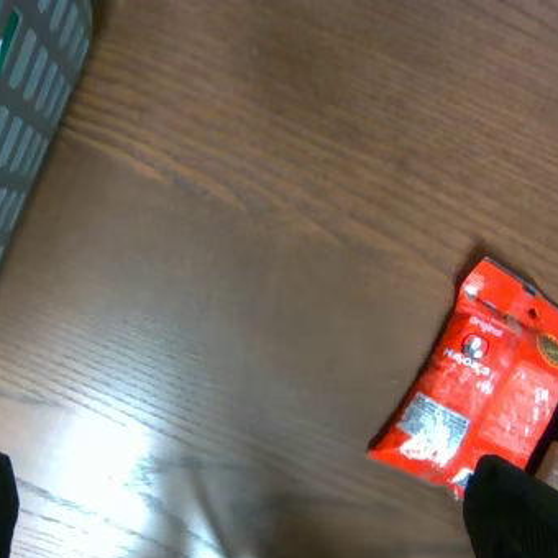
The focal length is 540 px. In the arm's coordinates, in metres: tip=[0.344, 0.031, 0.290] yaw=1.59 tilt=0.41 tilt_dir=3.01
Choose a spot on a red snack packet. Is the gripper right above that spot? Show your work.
Red snack packet: at (516, 347)
Going straight down, the gripper lands at: (209, 320)
Offset right in the image ~ 0.215 m
Offset up in the image ~ -0.015 m
Image right, in the arm's axes = (cos(yaw), sin(yaw)) = (cos(1.59), sin(1.59)) = (-0.019, 1.000)
Image up, in the arm's axes = (-sin(yaw), cos(yaw)) = (-1.000, -0.019)
Move = offset right * image right + offset up * image up = 0.215 * (-0.019, 1.000) + (-0.015) * (-1.000, -0.019) = (0.011, 0.215) m
Goal = tip + move = (0.344, 0.031) + (0.011, 0.215) = (0.355, 0.246) m
Length of the move = sqrt(0.011**2 + 0.215**2) = 0.215 m
Lined up (within 0.02 m)? 0.215 >= 0.02, so no
